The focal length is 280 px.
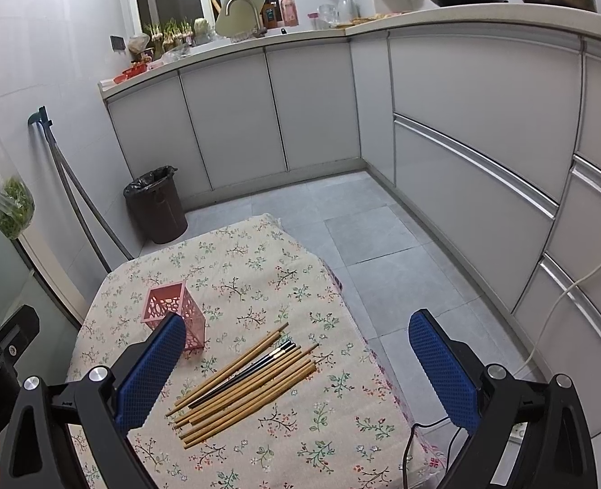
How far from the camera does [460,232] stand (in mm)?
750

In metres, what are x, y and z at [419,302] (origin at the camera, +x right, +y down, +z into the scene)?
(0.354, 0.175, 0.763)

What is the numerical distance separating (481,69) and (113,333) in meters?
1.018

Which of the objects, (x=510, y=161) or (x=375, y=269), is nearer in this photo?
(x=510, y=161)

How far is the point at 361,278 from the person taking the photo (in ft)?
2.906

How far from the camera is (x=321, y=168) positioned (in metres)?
1.450

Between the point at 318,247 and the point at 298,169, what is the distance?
1.844 feet

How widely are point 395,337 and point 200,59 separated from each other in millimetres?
1315

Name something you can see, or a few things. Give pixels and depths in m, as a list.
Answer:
- chopsticks [244,384]: 0.380 m

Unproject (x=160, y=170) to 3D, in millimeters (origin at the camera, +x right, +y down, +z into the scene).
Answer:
(-689, -362, 1209)

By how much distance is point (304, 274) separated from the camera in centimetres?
55.7

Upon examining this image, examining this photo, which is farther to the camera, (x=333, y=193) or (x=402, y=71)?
(x=333, y=193)

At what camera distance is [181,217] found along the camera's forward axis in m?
1.268

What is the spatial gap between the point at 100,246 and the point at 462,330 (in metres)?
1.276

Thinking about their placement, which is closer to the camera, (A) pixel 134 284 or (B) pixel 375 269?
(A) pixel 134 284

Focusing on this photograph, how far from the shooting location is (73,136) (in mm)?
735

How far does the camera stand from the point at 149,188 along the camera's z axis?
41.13 inches

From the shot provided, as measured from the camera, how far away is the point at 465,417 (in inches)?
2.46
